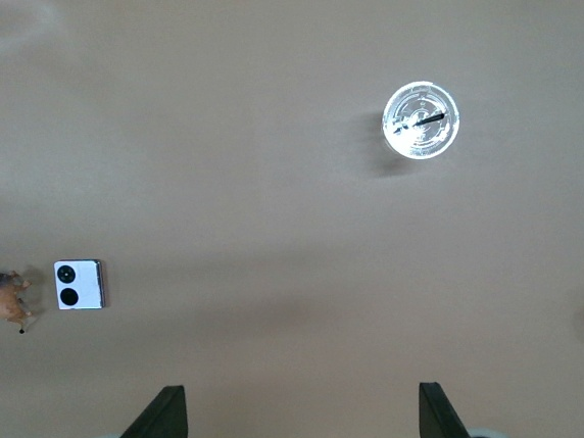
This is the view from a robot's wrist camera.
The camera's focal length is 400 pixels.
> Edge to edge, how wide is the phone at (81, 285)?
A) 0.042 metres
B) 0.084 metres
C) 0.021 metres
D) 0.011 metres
B
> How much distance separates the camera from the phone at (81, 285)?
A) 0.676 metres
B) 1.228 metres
A
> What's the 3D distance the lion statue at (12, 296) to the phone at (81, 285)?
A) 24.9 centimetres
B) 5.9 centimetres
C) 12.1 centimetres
C
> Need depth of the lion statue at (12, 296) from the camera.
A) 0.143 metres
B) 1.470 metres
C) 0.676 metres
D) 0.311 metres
C
